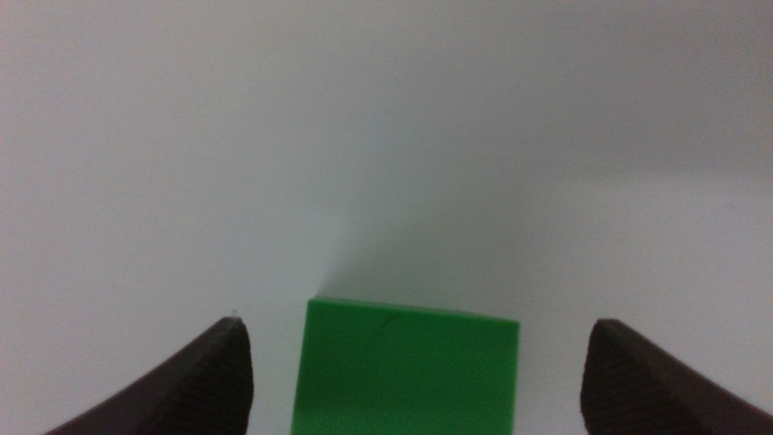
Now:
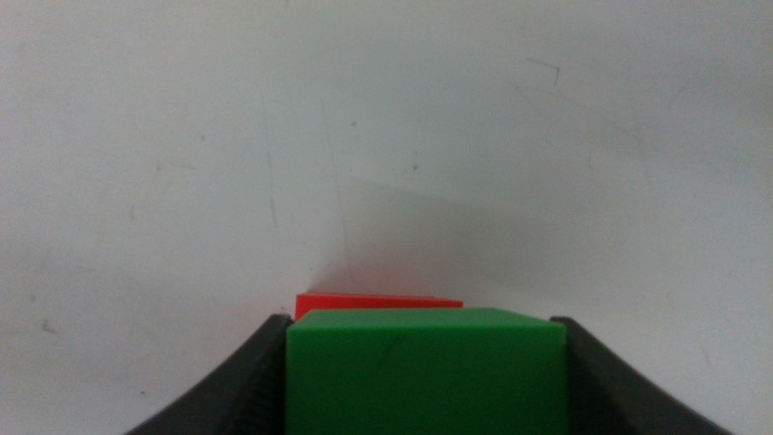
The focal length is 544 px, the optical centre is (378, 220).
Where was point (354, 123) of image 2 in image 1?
out of view
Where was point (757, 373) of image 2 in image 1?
out of view
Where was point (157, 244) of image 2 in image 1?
out of view
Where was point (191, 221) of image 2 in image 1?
out of view
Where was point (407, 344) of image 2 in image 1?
moved
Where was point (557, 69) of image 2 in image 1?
out of view
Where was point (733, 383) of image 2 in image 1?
out of view
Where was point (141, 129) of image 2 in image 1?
out of view
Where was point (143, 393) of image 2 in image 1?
out of view
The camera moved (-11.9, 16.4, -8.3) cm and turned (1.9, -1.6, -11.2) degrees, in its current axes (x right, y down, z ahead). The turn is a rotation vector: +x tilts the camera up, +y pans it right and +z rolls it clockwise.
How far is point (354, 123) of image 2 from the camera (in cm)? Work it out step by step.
Same point in image 1: out of view, so can't triangulate
Depth by eye ~ 21.7 cm
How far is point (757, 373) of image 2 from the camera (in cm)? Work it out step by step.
Same point in image 1: out of view, so can't triangulate
Depth by eye ~ 22.3 cm
